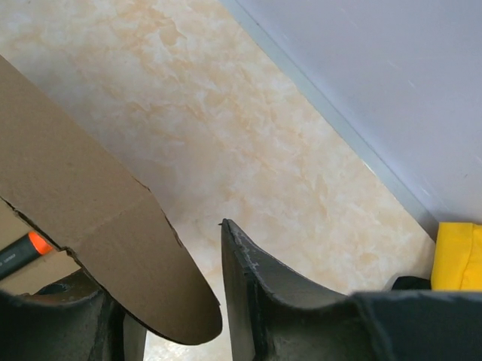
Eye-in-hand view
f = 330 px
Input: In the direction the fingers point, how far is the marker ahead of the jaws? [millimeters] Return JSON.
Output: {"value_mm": 82}
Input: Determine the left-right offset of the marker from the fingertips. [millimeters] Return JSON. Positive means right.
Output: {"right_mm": -163}
